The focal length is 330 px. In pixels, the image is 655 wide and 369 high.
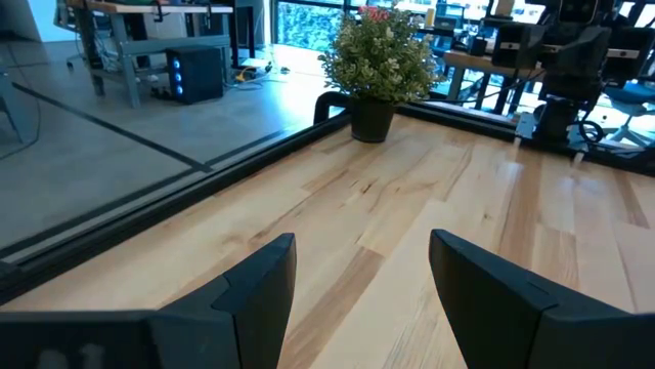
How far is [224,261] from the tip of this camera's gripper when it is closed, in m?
0.24

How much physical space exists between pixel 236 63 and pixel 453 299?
165.11 inches

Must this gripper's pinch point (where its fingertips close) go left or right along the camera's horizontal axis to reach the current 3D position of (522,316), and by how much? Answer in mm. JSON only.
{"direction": "right", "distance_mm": 26}

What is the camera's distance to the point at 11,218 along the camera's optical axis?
155.4 centimetres

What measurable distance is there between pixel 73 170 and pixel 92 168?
0.10 m

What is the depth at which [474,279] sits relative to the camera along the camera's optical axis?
0.08m

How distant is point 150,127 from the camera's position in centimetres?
260.3

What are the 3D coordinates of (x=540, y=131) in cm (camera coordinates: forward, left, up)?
(64.1, -40.9, 11.1)

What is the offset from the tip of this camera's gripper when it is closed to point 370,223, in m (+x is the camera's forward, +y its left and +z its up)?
(0.280, -0.037, -0.022)

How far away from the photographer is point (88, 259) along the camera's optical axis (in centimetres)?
30.1

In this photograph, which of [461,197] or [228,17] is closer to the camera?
[461,197]

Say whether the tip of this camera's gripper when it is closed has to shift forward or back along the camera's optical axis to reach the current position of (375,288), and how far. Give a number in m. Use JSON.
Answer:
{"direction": "forward", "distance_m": 0.195}

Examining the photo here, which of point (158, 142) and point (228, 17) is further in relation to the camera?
point (228, 17)

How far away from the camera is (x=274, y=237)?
0.35 meters

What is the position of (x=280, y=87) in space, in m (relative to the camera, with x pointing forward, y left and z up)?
(3.907, 0.587, 1.188)

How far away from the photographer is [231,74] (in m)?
3.73

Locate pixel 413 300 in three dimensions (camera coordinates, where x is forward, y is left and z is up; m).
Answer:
(0.295, -0.074, -0.100)

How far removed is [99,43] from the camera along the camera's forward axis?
117.43 inches

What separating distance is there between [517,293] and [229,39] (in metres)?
3.87

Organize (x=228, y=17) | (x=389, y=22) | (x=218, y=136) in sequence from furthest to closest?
(x=228, y=17), (x=218, y=136), (x=389, y=22)

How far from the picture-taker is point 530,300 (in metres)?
0.06

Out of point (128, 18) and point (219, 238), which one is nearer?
point (219, 238)

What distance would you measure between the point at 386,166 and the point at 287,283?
44.9cm

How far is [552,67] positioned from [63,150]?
8.775 ft

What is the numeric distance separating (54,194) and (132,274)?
1.95 m

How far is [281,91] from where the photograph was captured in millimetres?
3781

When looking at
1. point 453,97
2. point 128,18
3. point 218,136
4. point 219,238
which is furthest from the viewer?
point 128,18
